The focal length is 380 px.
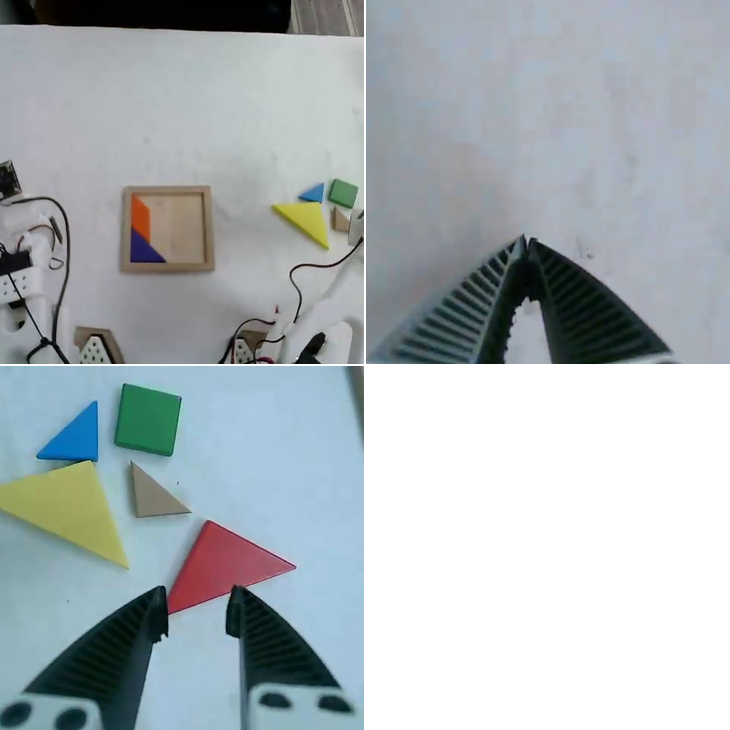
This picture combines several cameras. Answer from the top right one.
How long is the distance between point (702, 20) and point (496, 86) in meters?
0.10

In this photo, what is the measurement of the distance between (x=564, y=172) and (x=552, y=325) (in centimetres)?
7.2

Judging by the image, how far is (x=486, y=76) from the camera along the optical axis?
158 millimetres

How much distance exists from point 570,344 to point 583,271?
0.03 m

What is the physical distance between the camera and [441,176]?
0.15 m

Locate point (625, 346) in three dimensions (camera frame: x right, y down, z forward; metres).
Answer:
(0.017, 0.036, 0.083)

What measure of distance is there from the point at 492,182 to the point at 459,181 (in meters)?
0.01

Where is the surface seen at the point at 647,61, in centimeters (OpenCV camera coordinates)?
(4.3, -5.2, 16.4)

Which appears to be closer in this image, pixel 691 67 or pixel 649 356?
pixel 649 356

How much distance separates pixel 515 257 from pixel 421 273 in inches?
1.89

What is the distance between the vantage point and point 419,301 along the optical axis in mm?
140

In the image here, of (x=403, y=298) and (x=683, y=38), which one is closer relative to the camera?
(x=403, y=298)

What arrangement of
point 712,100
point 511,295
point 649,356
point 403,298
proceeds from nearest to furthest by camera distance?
1. point 649,356
2. point 511,295
3. point 403,298
4. point 712,100

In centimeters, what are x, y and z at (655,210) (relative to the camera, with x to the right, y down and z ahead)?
(4.3, 1.1, 15.2)

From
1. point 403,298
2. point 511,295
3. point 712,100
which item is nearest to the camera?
point 511,295

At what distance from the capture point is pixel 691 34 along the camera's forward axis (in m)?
0.17

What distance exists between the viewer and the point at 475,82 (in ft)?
0.52

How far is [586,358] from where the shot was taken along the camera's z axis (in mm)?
81

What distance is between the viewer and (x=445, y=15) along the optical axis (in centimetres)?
16.2

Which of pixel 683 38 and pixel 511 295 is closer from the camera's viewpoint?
pixel 511 295

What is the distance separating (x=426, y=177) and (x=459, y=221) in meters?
0.02

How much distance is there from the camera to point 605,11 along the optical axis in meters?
0.17

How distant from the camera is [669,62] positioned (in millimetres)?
165
